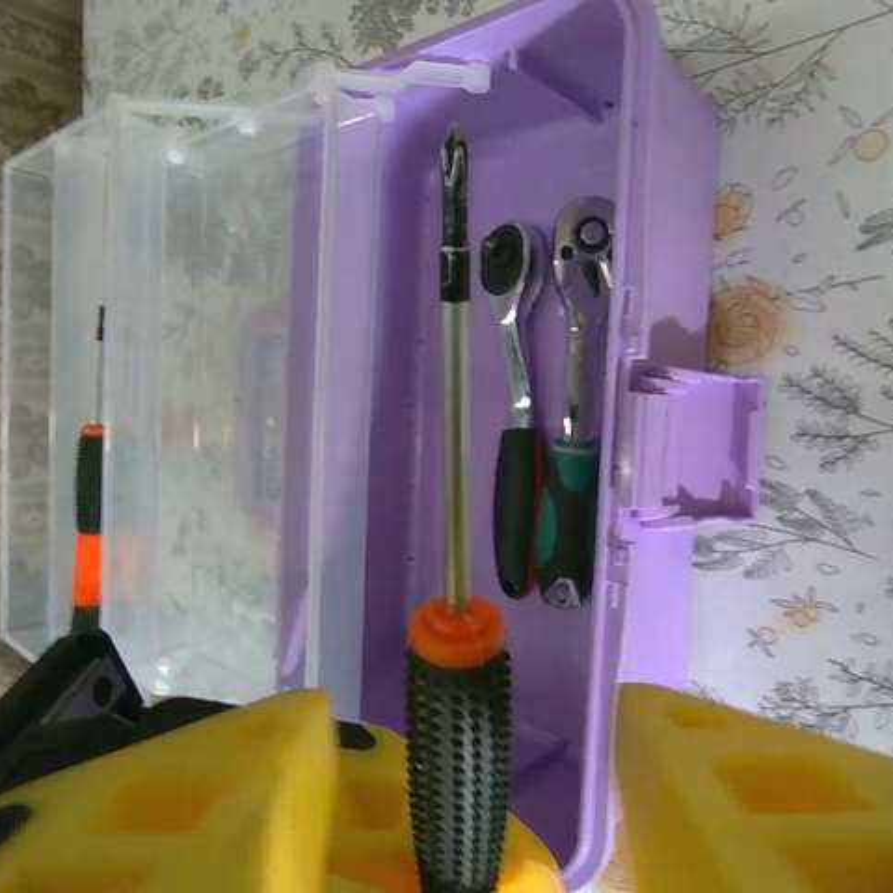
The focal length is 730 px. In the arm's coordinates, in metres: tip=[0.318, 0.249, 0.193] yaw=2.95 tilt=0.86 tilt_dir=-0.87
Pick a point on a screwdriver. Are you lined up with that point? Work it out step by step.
Screwdriver: pixel (456, 661)
Spot straight below the gripper: (849, 577)
Gap right in the image ≈ 0.008 m (measured parallel to the ground, though from here the point appears left of the landing spot)
Gap up in the image ≈ 0.012 m (measured parallel to the ground, though from here the point appears below the landing spot)
Image right, in the arm's axes = (cos(yaw), sin(yaw)) = (cos(2.95), sin(2.95)) = (-0.982, 0.190)
Image up, in the arm's axes = (-sin(yaw), cos(yaw)) = (-0.190, -0.982)
Move = gap right × image right + gap up × image up = 0.008 × (-0.982, 0.190) + 0.012 × (-0.190, -0.982) = (-0.010, -0.010) m
Goal = tip + move = (0.318, 0.249) + (-0.010, -0.010) = (0.308, 0.239) m
Distance to move = √((-0.010)² + (-0.010)²) = 0.014 m
Lined up (within 0.02 m)? 0.014 < 0.02, so yes
